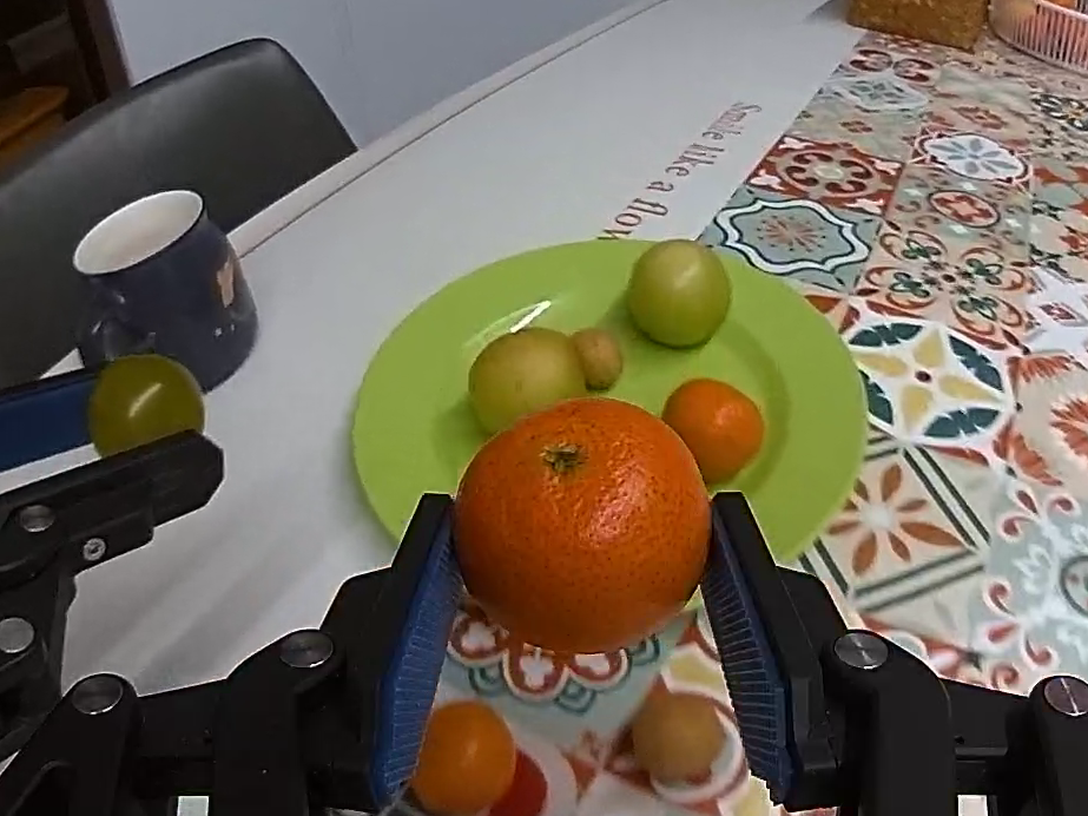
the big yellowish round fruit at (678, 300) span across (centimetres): 4.8
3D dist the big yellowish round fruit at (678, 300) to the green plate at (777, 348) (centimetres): 5.2
